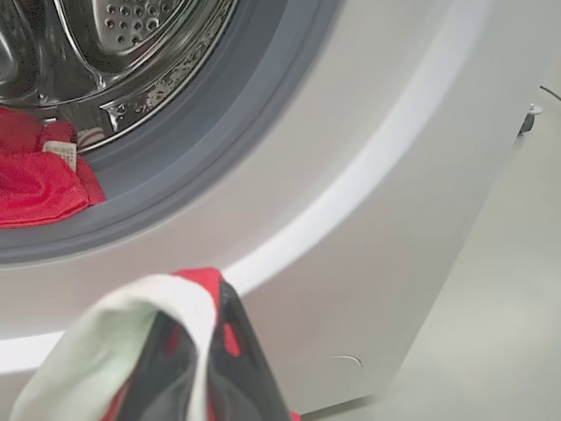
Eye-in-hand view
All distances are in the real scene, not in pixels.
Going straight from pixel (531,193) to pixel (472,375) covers 39.8 centimeters.
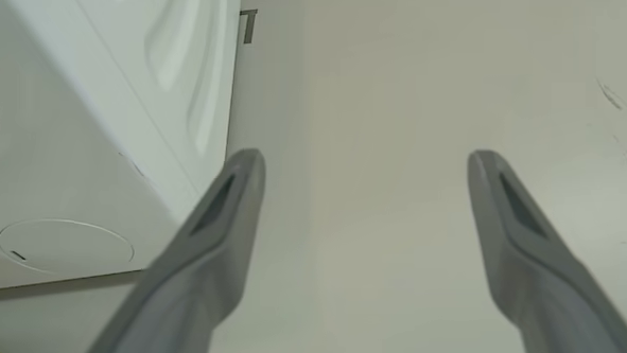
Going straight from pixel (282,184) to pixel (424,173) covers 14.7 centimeters.
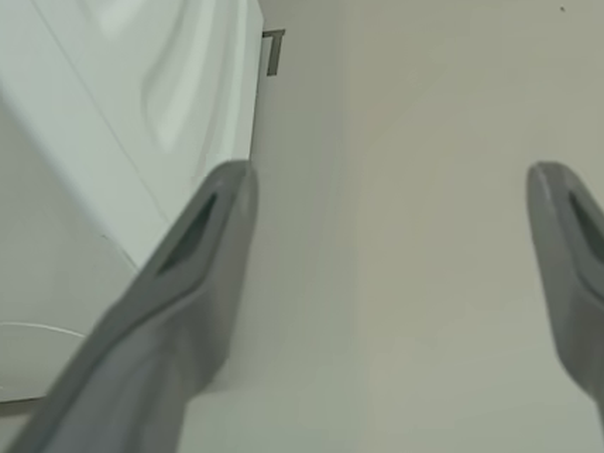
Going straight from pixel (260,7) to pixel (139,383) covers 74.9 centimeters.
